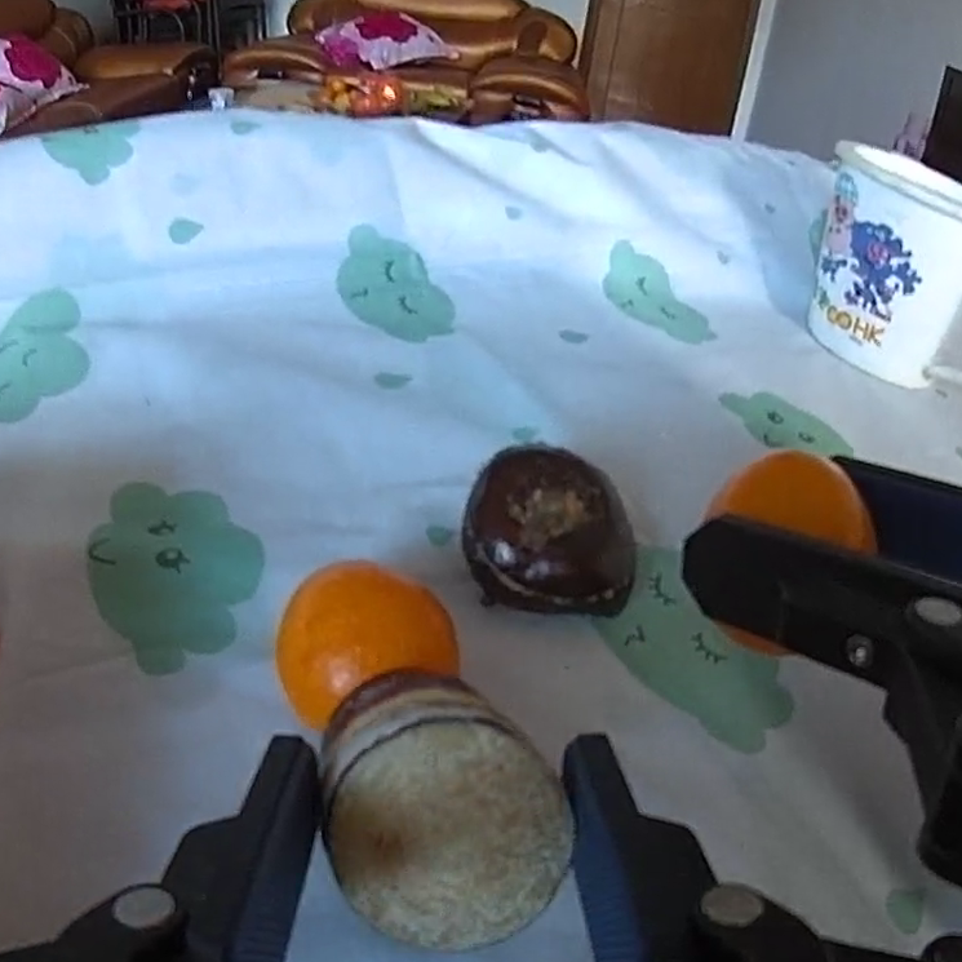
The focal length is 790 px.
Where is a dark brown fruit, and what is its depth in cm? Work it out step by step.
Position in the image: (542, 528)
Edges: (463, 524), (633, 534)
Apparent size = √((633 - 463)² + (534 - 524)²) = 170 px
Actual size ≈ 4.2 cm
Distance = focal length × actual size / apparent size = 790 × 4.2 / 170 = 19.5 cm
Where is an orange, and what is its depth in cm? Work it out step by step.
Position in the image: (357, 621)
Edges: (276, 666), (439, 601)
Apparent size = √((439 - 276)² + (666 - 601)²) = 175 px
Actual size ≈ 3.4 cm
Distance = focal length × actual size / apparent size = 790 × 3.4 / 175 = 15.3 cm
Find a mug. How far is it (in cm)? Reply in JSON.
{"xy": [909, 248], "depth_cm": 27.9}
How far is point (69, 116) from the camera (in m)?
2.11
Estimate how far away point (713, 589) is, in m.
0.13
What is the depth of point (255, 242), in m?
0.29
